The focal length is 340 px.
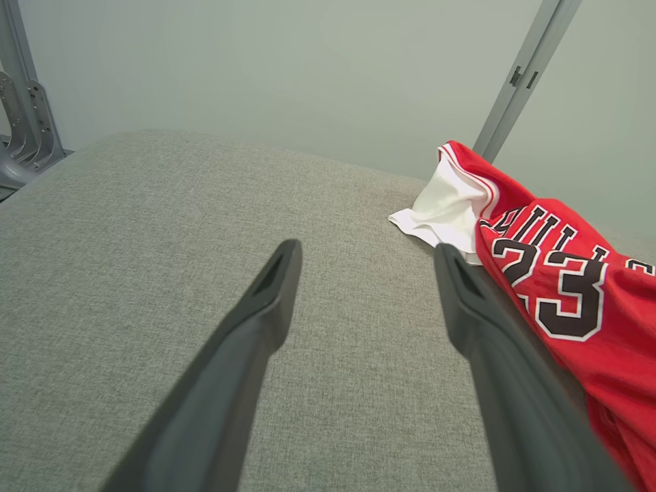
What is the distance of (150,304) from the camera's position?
9.21 inches

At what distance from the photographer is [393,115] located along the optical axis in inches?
26.40

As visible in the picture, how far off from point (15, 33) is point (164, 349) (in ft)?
2.648

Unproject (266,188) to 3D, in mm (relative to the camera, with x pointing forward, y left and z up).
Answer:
(350, 63, 60)

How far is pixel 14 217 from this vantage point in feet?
0.934

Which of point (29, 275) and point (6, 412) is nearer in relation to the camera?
point (6, 412)

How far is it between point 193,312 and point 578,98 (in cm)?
78.9

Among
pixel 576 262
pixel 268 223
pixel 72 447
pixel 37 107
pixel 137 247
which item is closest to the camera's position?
pixel 72 447

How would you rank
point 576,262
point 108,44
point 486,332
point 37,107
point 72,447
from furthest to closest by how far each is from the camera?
point 37,107
point 108,44
point 576,262
point 72,447
point 486,332

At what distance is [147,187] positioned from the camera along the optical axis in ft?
1.064

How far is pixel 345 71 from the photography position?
24.68 inches

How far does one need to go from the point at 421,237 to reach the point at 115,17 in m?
0.700

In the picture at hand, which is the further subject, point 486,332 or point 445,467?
point 445,467

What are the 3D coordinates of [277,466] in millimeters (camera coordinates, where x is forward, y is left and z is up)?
(181, 26, -117)

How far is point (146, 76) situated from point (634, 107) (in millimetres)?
1002

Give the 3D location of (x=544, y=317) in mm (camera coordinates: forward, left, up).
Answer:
(230, -159, -53)

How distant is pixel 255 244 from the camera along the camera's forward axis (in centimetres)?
28.6

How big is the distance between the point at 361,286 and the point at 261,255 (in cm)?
8.6

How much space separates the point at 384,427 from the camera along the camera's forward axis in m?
0.200

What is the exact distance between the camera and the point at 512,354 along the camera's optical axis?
6.4 cm

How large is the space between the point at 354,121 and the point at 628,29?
0.535 m

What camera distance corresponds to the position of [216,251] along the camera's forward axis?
27.5 cm

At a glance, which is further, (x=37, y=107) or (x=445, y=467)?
(x=37, y=107)
